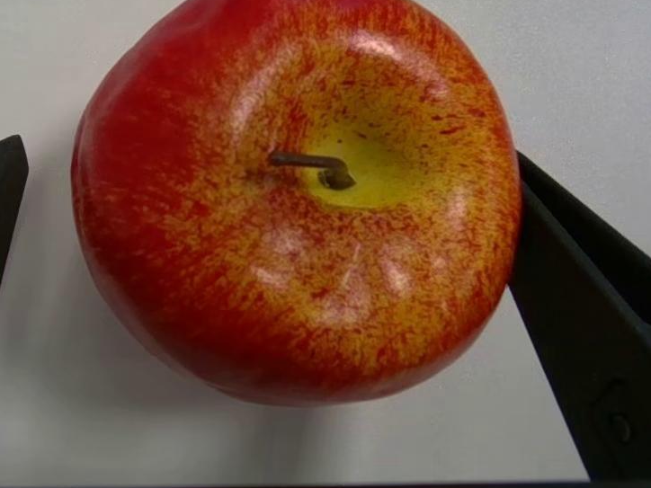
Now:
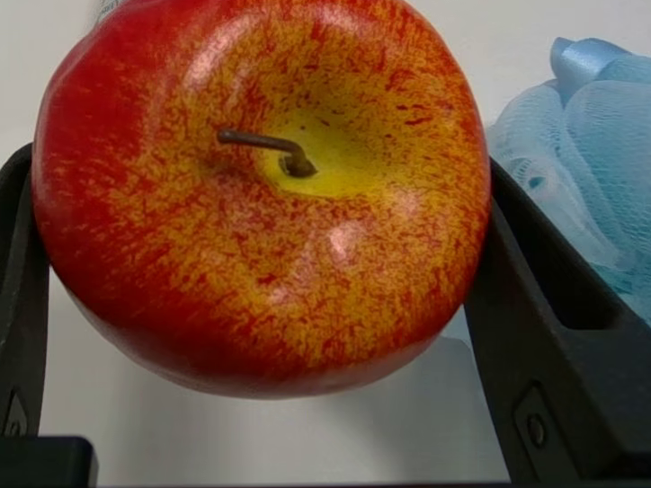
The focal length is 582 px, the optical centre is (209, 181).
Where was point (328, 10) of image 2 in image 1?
moved
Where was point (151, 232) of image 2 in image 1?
moved
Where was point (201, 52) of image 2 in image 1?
moved
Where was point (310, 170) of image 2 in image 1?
moved
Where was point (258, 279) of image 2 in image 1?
moved
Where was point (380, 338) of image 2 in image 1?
on the gripper
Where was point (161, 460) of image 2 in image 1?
out of view
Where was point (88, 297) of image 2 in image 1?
on the gripper
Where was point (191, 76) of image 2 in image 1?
moved
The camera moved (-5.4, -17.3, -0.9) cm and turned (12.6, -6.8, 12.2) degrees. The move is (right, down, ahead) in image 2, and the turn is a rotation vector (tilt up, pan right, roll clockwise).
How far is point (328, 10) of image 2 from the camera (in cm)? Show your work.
Match in image 1: it moved, so can't triangulate
Depth ≈ 8.8 cm
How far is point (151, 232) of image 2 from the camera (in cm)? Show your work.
Match in image 1: it moved, so can't triangulate
Depth ≈ 7.9 cm
